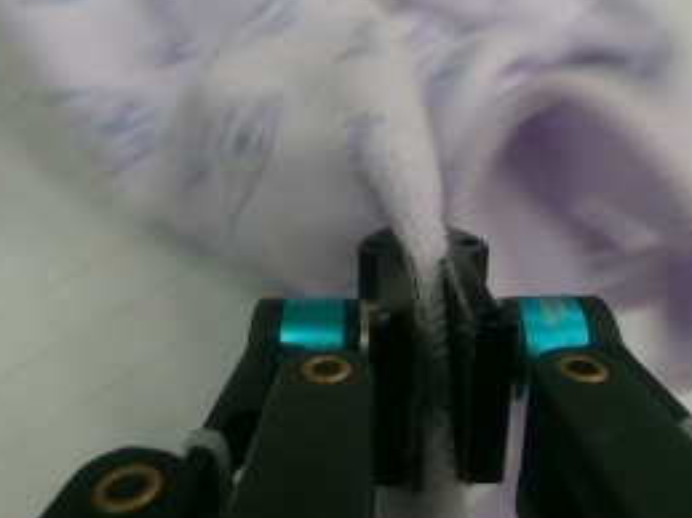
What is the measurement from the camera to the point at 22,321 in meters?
0.17

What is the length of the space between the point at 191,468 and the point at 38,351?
12.6 cm

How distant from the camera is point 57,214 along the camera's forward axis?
0.623 feet

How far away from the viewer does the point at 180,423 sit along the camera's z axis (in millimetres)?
155

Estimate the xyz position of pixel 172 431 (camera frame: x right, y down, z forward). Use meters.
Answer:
(-0.046, 0.045, 0.154)

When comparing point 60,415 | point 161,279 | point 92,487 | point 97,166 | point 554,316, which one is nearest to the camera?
point 92,487

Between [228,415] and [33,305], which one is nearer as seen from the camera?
[228,415]

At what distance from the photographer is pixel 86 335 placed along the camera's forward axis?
0.17 meters

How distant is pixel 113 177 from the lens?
0.656ft

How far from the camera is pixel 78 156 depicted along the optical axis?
0.20 metres

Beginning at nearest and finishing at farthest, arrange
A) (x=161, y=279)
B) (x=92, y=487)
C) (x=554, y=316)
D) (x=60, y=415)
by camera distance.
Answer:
(x=92, y=487) → (x=554, y=316) → (x=60, y=415) → (x=161, y=279)

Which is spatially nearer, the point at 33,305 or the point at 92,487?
the point at 92,487

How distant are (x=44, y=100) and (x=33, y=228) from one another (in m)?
0.06

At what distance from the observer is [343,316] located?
86 millimetres

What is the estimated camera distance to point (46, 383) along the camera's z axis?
6.22 inches

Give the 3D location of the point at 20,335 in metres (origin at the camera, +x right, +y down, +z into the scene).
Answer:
(-0.092, 0.022, 0.165)

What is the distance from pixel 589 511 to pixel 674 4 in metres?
0.33

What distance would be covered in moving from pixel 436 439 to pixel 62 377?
0.12 meters

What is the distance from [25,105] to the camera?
217 mm

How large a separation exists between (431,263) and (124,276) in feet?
0.40

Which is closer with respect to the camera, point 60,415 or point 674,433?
point 674,433

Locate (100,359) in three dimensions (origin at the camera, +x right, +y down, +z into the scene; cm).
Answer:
(-6.9, 2.8, 16.3)

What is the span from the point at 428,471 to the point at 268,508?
0.140 feet
